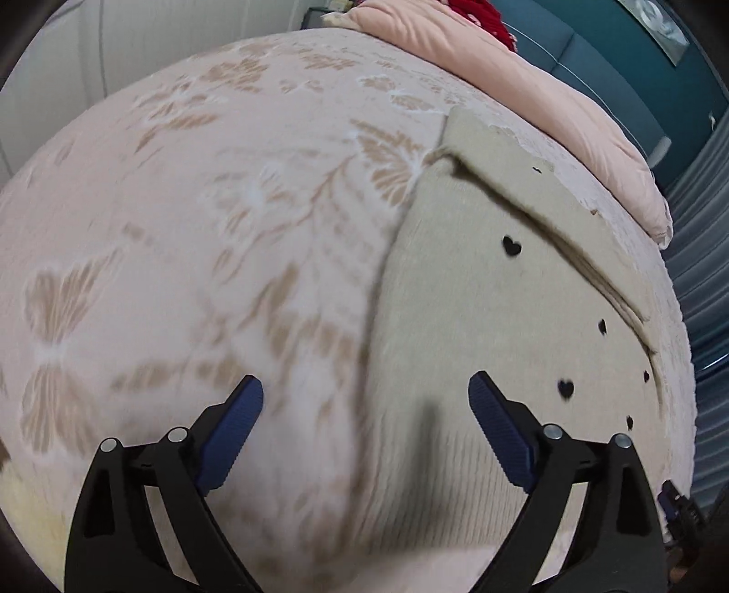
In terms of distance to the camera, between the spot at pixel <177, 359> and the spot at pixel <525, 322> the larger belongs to the spot at pixel <525, 322>.
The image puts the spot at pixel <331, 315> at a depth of 14 cm.
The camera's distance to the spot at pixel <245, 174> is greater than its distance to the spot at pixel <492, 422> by 8 cm.
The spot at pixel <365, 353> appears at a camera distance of 14 cm.
